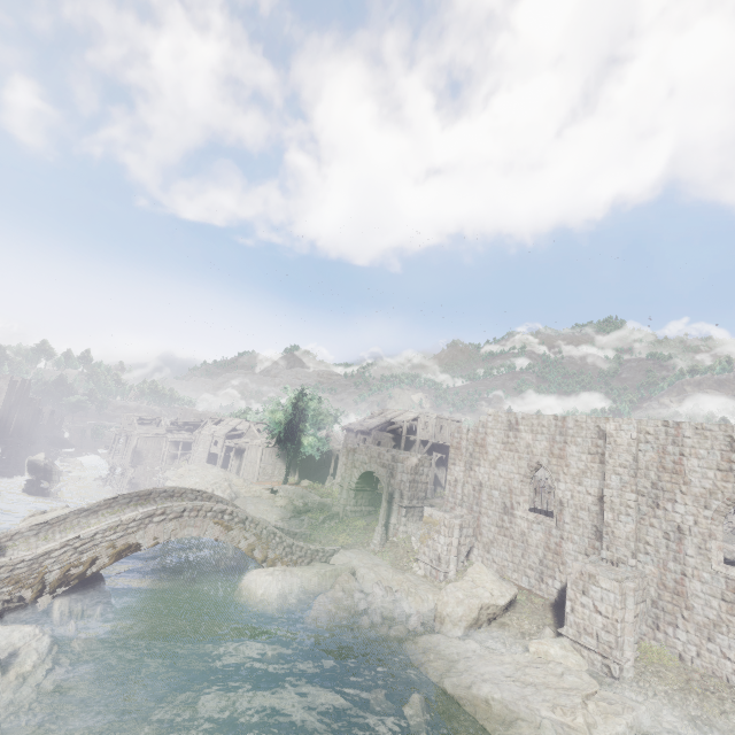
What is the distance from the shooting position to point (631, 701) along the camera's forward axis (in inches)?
508

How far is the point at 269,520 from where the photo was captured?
31.1 meters

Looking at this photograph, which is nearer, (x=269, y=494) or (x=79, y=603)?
(x=79, y=603)

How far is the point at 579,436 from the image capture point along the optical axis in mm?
19984

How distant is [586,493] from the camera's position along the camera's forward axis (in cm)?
1912

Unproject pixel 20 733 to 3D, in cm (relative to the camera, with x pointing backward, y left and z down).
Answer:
(-1023, 967, 1018)

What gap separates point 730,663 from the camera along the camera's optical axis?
14000mm

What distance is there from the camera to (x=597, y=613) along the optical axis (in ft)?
49.6

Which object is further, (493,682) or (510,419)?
(510,419)

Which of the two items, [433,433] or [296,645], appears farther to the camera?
[433,433]

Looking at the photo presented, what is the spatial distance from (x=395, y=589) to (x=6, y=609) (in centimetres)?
1683

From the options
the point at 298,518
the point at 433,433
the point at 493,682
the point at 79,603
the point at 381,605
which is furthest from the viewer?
the point at 433,433

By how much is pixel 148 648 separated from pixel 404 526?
1696cm

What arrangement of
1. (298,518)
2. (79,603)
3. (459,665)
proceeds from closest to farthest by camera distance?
(459,665), (79,603), (298,518)

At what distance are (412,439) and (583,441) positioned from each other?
2439 centimetres

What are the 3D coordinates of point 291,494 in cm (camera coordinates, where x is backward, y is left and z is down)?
(-3975, 826, 1373)

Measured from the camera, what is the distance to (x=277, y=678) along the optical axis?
46.4ft

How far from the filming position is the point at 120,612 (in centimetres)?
1711

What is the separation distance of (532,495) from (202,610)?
24.9 m

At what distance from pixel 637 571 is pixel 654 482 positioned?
3.98m

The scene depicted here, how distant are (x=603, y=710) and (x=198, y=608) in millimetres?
17529

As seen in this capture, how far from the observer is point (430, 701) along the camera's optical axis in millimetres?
13195

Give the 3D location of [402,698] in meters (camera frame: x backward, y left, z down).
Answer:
(-13.41, -1.28, 12.09)
